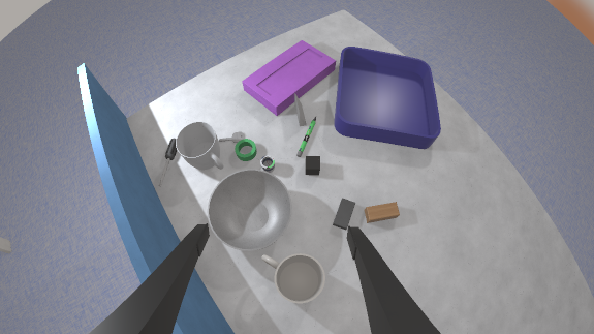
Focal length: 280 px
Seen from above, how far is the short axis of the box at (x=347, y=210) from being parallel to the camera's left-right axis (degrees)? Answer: Approximately 20°
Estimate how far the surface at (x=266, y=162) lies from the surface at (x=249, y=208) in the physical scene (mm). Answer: Approximately 107 mm
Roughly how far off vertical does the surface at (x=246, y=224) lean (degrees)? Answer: Approximately 89°
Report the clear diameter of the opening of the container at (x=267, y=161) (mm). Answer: Approximately 23 mm
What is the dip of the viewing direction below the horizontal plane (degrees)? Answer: Approximately 65°
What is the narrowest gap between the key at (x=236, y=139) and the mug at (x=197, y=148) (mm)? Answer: Approximately 11 mm
